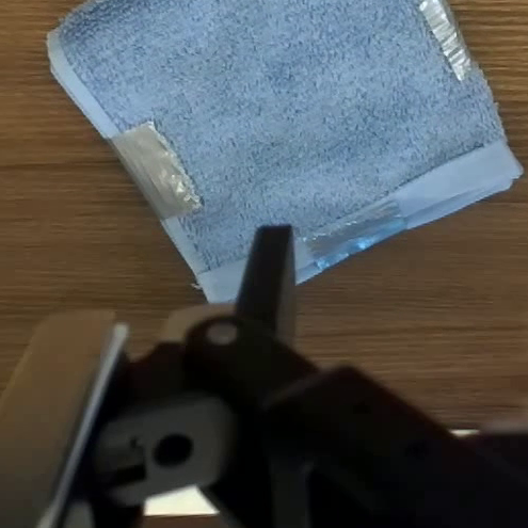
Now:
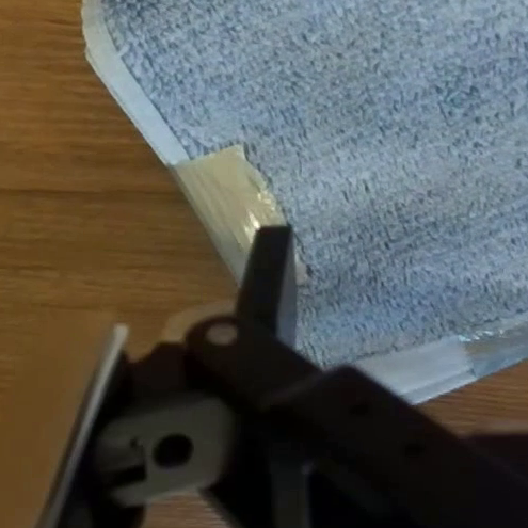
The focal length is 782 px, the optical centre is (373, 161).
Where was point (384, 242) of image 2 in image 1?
[247, 178]
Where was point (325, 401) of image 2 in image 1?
on the gripper
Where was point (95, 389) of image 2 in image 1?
on the gripper
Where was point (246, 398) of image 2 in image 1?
on the gripper
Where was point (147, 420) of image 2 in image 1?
on the gripper
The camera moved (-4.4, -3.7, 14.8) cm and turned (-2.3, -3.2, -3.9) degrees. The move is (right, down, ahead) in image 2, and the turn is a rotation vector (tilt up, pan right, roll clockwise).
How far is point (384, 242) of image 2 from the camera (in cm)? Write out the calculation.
In image 1: (247, 178)
Lens distortion: small
Corrected for the turn = (247, 178) rotated by (2.3, 3.2, 3.9) degrees = (292, 140)
Shift in y = 140 - 242 = -102 px
Pixels from centre = 140 - 161 = -21 px
Depth = (focal length × move down - pixels from centre × move ahead) / shift = (782 × (-3.7) - (-21) × 14.8) / (-102) = (-2893.4 - (-310.8)) / (-102) = -2582.6 / (-102) = 25.3 cm
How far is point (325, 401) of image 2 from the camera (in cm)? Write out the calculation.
In image 1: it moves with the camera, so can't triangulate
Depth by eye ≈ 9.2 cm
